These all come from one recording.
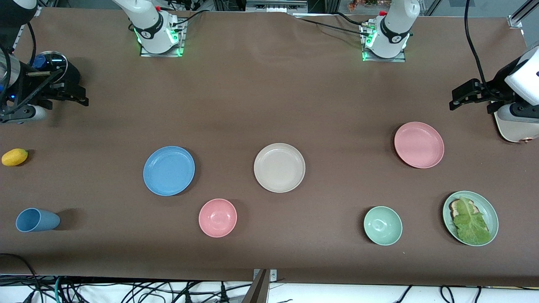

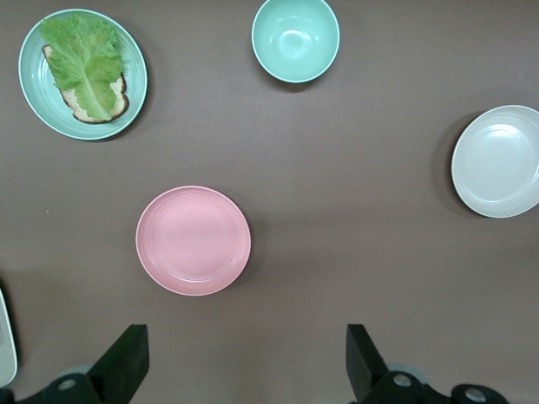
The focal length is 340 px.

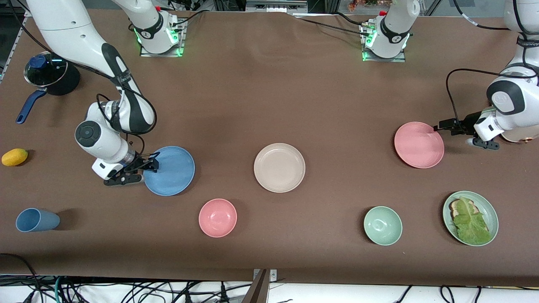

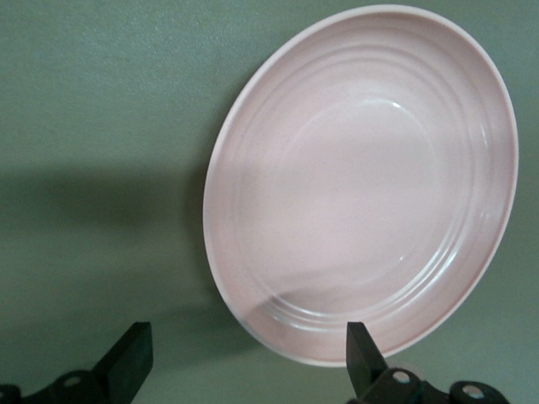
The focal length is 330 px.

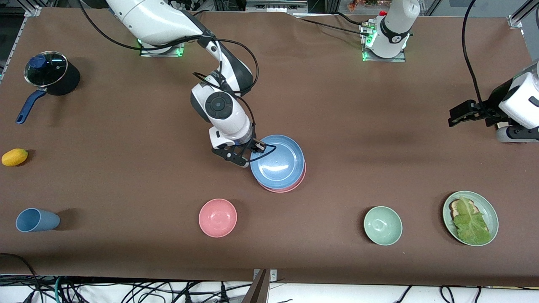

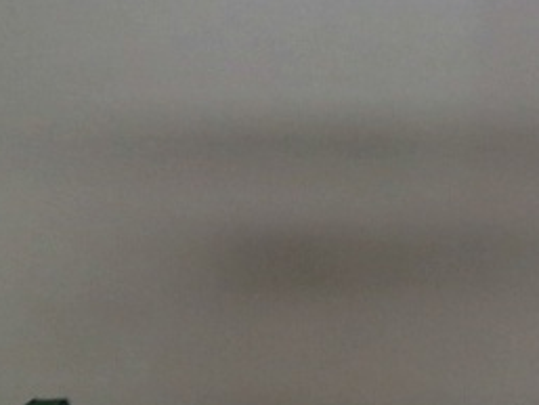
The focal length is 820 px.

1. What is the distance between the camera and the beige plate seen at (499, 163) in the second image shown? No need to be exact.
~598 mm
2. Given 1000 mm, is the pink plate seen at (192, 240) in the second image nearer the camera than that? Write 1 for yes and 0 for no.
1
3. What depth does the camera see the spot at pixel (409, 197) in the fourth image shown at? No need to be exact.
~210 mm
